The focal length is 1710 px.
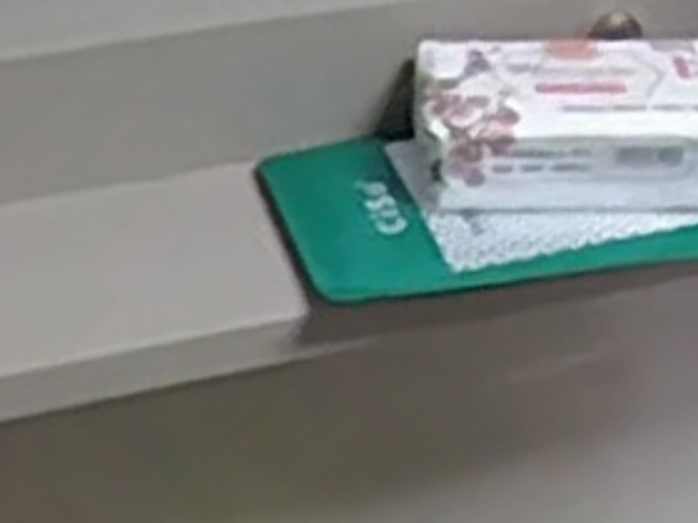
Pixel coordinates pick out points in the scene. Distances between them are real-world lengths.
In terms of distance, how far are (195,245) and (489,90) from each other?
0.354ft

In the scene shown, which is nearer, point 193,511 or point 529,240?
point 529,240

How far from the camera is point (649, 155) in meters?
0.54

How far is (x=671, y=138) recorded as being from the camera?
1.753 feet

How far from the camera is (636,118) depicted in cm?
53.6

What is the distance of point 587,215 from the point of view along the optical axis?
0.55 metres

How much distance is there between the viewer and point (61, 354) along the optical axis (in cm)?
53.1

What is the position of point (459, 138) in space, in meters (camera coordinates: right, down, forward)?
(0.035, -0.038, 0.533)

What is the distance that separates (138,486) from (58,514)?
0.148ft

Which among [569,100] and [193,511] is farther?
[193,511]

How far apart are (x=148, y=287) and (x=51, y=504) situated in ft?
1.13

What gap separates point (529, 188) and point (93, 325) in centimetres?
14.3

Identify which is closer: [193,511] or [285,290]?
[285,290]

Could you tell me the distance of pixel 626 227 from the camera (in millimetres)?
551

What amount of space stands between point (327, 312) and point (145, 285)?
0.202 feet

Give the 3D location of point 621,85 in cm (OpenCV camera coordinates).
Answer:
(8.8, -5.7, 54.7)

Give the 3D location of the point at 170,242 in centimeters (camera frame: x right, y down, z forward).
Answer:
(-5.8, -0.6, 56.6)

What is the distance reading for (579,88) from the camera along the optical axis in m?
0.55

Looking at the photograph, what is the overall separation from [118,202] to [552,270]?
15.3 cm

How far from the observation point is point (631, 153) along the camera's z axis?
1.769ft

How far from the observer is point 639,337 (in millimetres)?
899
